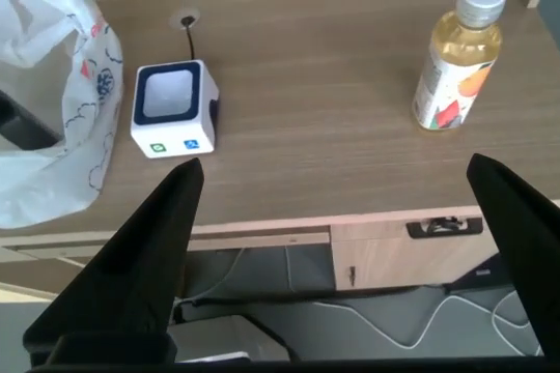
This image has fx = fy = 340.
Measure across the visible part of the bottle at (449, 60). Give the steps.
Actual size ≈ 6.9 cm
Edges: (428, 54), (489, 71)
Size in the image = √((489 − 428)² + (71 − 54)²) = 63 px
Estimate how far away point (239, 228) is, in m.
0.416
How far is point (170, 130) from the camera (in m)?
0.411
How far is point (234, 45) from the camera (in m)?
0.547
